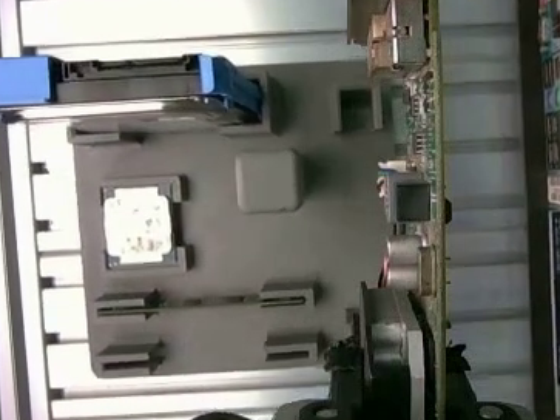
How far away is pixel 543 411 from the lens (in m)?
0.402

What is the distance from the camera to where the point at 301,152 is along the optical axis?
41.9cm

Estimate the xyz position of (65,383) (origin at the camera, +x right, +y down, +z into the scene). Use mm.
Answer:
(-151, 124, 461)

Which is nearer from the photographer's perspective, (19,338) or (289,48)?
(289,48)

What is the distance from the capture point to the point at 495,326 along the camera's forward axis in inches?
16.52

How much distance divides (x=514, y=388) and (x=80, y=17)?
15.82 inches

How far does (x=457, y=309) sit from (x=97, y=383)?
0.262m

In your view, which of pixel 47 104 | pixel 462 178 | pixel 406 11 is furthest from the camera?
pixel 462 178

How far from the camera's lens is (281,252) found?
42.6 centimetres

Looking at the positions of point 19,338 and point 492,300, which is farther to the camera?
point 19,338

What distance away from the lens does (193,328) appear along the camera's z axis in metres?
0.435

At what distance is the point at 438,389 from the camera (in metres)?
0.120

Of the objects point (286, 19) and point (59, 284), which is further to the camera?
point (59, 284)

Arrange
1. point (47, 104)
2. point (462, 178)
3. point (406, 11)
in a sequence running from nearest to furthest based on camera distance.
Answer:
1. point (406, 11)
2. point (47, 104)
3. point (462, 178)

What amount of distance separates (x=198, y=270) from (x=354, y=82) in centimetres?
16.8

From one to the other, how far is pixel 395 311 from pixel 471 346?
0.316 meters

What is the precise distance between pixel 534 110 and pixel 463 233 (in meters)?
0.098

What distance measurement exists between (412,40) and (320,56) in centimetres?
29.8

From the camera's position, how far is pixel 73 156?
0.437 m

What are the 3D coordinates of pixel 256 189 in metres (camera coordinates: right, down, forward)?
(-0.010, -0.010, 0.281)

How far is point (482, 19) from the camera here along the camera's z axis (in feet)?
1.316

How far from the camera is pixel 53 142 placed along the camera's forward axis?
1.466 feet

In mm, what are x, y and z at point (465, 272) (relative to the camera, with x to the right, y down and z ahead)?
(131, 44, 419)
